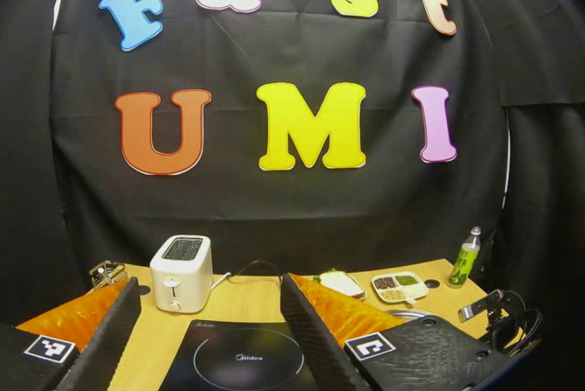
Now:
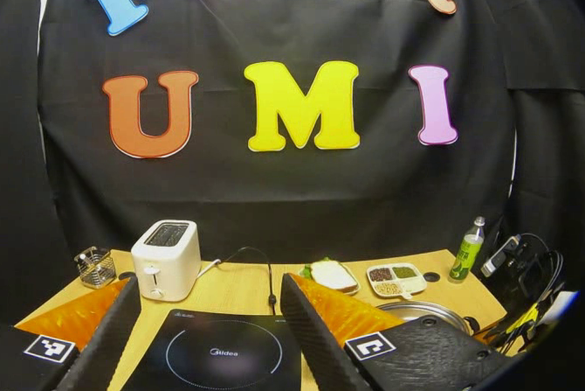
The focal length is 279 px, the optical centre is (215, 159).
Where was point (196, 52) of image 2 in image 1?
[210, 70]
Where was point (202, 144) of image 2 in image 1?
[213, 162]
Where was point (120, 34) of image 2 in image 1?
[134, 50]
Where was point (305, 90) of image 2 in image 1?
[314, 111]
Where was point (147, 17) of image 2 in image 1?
[160, 34]
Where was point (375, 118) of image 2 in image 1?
[381, 138]
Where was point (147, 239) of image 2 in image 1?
[164, 253]
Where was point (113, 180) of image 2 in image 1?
[125, 195]
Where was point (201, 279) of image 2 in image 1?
[214, 291]
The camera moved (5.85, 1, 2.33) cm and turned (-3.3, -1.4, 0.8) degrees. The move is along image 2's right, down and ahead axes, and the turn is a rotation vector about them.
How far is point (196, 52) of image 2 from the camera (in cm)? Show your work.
Match in image 1: (210, 70)
Lens distortion: too large to triangulate
Estimated depth ≈ 81.4 cm
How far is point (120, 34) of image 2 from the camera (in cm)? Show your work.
Match in image 1: (134, 50)
Lens distortion: too large to triangulate
Estimated depth ≈ 83.4 cm
